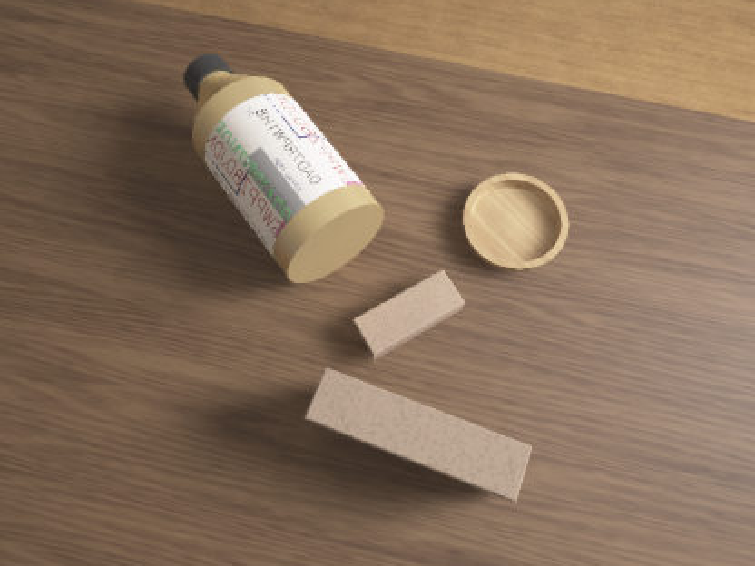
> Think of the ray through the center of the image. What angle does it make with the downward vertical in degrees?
19
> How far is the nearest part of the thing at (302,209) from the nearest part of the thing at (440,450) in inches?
2.3
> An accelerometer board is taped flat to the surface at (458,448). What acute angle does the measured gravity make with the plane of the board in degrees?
90
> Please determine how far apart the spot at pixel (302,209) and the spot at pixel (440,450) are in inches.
5.5
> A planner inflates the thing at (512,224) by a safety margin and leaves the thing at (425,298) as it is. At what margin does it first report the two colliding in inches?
1.0
